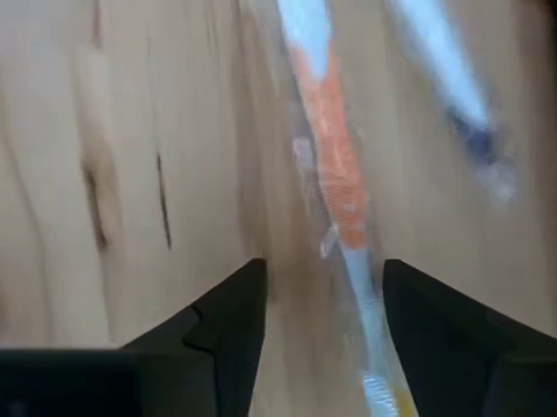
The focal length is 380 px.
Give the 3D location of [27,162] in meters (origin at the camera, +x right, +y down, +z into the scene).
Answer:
(-0.077, -0.014, 0.117)

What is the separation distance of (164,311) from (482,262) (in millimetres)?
96

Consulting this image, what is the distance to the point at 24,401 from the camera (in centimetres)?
3.7

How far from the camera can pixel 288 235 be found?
11.3 cm

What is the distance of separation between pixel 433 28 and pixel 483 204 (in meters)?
0.055

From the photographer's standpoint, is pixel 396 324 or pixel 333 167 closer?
pixel 396 324

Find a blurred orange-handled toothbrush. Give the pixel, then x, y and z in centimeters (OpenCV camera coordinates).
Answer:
(338, 220), at (1.8, 0.4, 11.3)

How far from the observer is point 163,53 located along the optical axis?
0.117 metres

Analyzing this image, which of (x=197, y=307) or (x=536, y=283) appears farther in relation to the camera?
(x=536, y=283)

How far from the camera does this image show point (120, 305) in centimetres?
11.4

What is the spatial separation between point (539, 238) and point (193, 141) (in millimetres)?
108

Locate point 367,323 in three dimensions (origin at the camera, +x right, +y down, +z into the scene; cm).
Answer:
(2.6, 3.4, 11.1)

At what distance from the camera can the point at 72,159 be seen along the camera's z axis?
11.7 cm

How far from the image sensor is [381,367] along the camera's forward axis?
0.361ft

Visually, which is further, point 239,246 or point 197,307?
point 239,246

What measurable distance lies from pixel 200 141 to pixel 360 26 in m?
0.061

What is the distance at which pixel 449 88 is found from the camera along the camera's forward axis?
0.111 m

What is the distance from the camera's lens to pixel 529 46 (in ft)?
0.372
